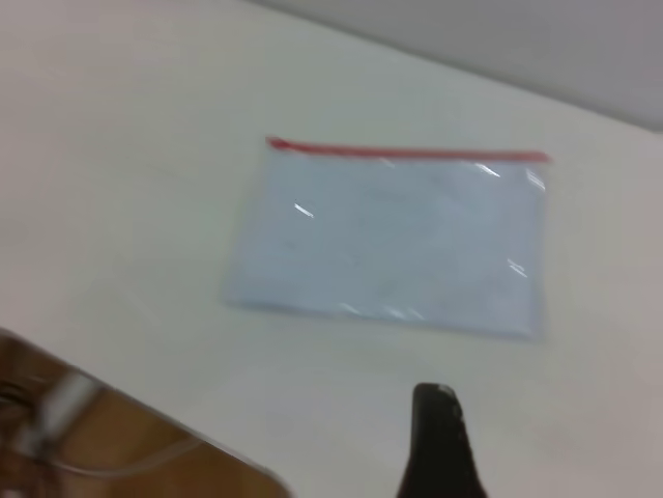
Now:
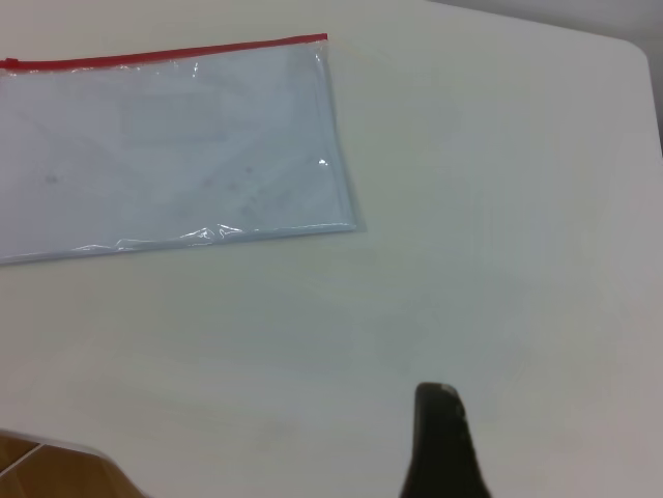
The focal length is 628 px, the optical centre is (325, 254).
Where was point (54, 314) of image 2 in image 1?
[273, 355]
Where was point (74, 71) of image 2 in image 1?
[324, 154]
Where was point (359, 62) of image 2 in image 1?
[574, 186]
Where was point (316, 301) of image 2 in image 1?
[490, 401]
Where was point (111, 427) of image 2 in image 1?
[299, 462]
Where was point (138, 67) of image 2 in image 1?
[375, 159]
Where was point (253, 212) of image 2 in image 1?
[448, 305]
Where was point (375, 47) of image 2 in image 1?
[592, 173]
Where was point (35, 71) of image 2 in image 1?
[295, 149]
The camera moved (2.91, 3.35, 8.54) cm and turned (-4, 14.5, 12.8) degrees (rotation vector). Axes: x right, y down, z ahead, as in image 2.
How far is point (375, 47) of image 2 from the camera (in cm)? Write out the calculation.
In image 1: (592, 173)
Lens distortion: small
With the camera's turn undone = (592, 173) rotated by (4, -14.5, -12.8) degrees = (395, 98)
Shift in y = 98 - 47 = 51 px
Pixels from centre = 98 - 254 = -156 px
Depth = (focal length * move down - pixels from centre * move ahead) / shift = (628 * 3.35 - (-156) * 8.54) / 51 = (2103.8 - (-1332.24)) / 51 = 3436.04 / 51 = 67.4 cm
